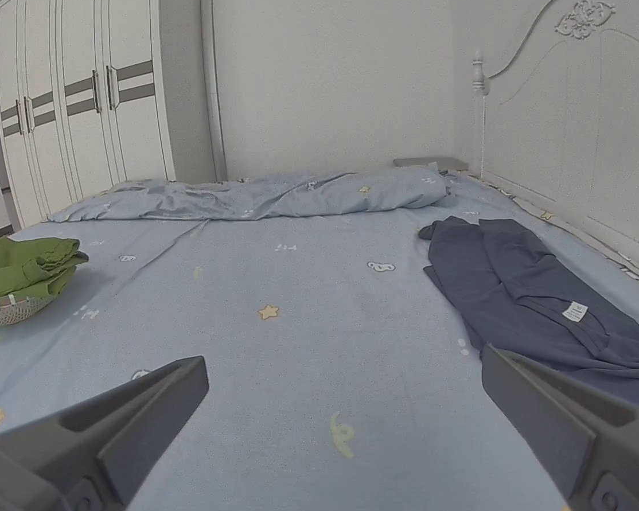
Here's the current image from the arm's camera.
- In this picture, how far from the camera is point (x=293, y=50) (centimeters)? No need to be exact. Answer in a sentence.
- From the viewpoint of this photo, point (x=293, y=50) is 156 cm away.
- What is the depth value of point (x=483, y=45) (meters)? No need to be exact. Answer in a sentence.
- From where the picture was taken, point (x=483, y=45) is about 1.01 m away.
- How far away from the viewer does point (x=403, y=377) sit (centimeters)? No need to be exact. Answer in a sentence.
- From the lens, point (x=403, y=377) is about 33 cm away.
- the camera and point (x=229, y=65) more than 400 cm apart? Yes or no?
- no
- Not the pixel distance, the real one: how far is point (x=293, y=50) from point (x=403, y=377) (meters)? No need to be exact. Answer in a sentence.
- The direct distance between point (x=293, y=50) and point (x=403, y=377) works out to 1.88 m.
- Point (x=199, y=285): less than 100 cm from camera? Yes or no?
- yes
